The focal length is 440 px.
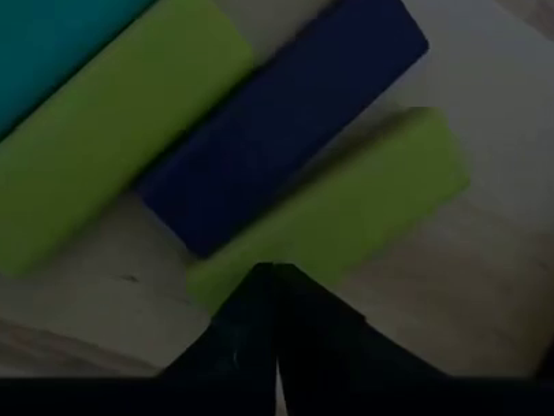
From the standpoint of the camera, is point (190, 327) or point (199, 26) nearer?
point (199, 26)

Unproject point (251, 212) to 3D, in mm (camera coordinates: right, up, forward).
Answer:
(-7, -1, 111)

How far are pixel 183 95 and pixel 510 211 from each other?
0.105 metres

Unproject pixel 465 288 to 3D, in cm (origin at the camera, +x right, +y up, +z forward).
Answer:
(5.8, -2.5, 14.4)

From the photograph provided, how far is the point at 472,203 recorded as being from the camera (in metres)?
0.138

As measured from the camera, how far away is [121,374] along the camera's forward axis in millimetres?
122

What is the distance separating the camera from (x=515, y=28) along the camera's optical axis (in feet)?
0.428

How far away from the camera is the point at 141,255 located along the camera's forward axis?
4.61 inches

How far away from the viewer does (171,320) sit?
0.123 meters

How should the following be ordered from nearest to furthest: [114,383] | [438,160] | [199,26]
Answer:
[114,383] < [199,26] < [438,160]

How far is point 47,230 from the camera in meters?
0.098

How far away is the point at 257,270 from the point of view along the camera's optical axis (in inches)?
3.85

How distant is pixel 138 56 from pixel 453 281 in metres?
0.111

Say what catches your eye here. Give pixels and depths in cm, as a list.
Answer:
- lime block (100,126): 9.6 cm
- purple block (286,110): 10.6 cm
- cyan block (33,43): 8.9 cm

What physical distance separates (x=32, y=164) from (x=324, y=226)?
0.232 feet

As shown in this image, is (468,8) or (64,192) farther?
(468,8)

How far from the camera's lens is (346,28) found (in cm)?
10.5

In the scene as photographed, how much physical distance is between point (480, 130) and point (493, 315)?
0.059 metres
